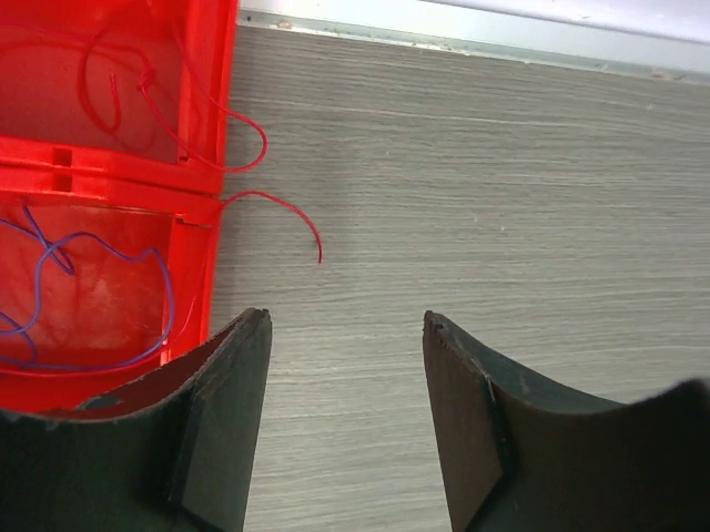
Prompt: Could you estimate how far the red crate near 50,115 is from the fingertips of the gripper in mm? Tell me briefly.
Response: 212 millimeters, roughly.

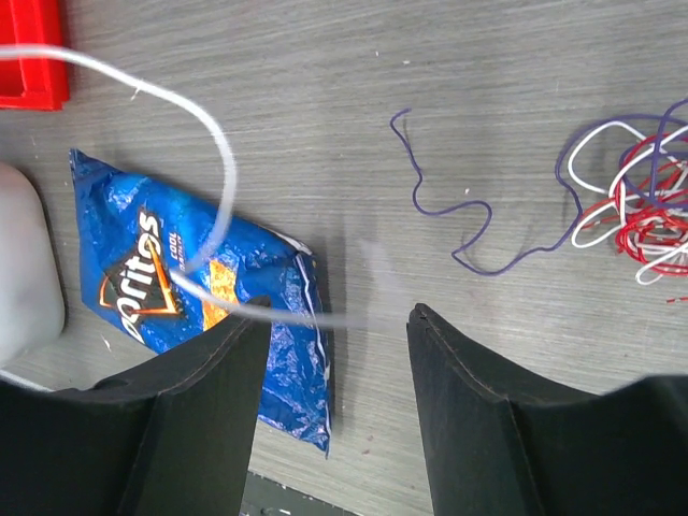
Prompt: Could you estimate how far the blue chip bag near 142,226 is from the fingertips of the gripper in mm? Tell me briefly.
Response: 297 millimeters, roughly.

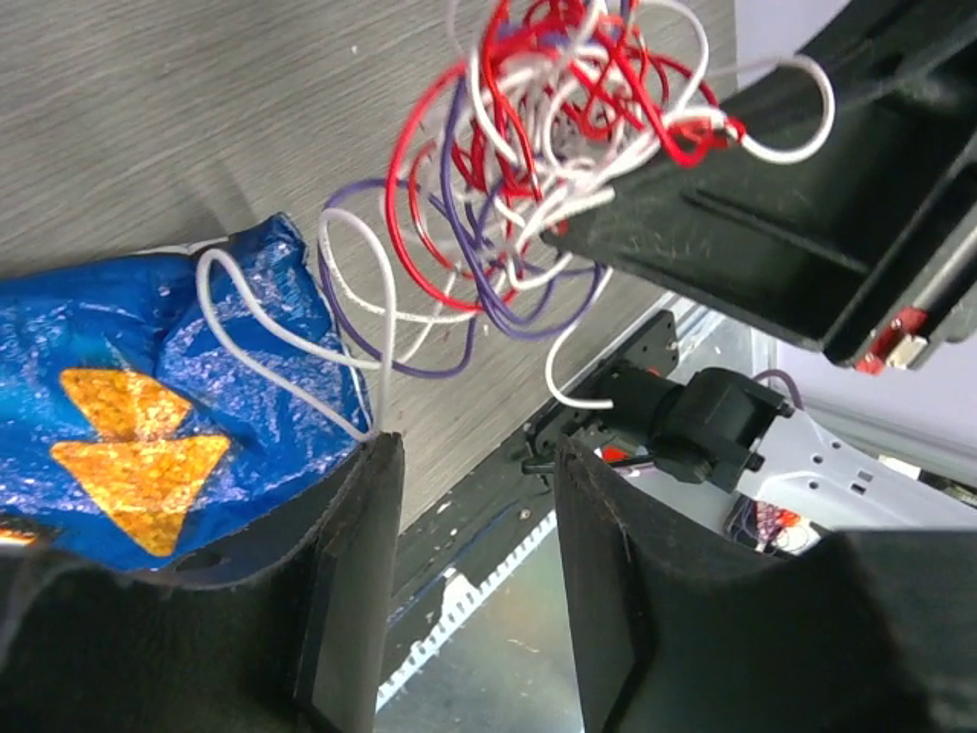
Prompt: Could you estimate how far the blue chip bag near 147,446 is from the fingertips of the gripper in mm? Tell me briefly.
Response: 198 millimeters, roughly.

